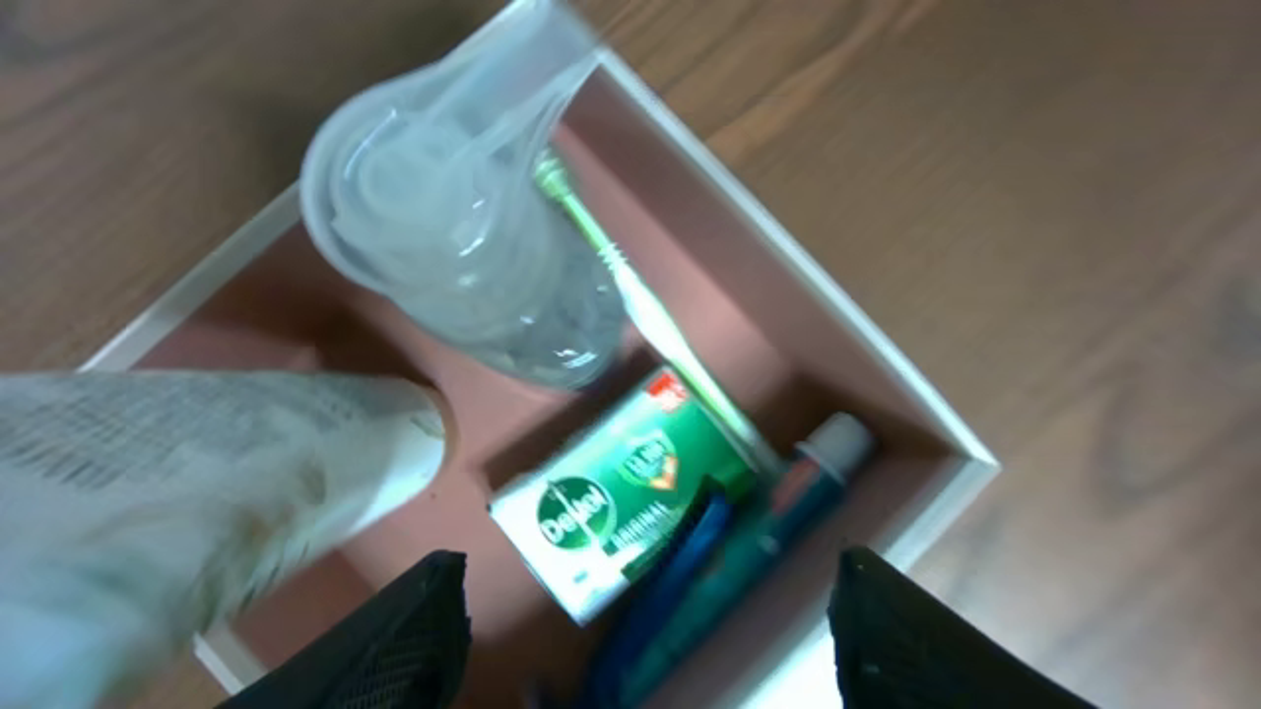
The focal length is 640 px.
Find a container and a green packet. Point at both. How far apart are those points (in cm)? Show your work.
Container: pixel (875, 365), depth ≈ 19.1 cm
Green packet: pixel (617, 499), depth ≈ 23.5 cm
Offset in the image plane ≈ 9.3 cm
Depth offset = 23.5 - 19.1 = 4.4 cm
Straight-line distance = √(offset in the image plane² + depth offset²) = √(9.3² + 4.4²) = 10.3 cm
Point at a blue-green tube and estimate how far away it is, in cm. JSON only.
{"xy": [779, 530], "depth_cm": 23.5}
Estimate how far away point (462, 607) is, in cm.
9.7
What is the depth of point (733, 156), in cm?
28.0
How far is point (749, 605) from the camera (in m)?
0.22
